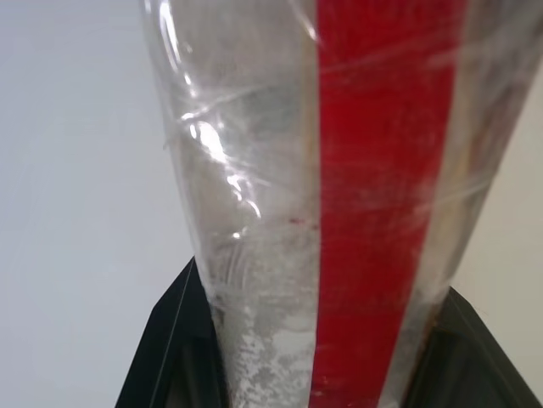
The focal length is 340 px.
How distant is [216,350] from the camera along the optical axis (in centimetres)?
6.5

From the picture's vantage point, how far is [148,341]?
6.3cm

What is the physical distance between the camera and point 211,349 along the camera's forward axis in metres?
0.06

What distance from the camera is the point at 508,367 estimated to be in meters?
0.07

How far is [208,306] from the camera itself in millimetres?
64

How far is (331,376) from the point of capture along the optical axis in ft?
0.21
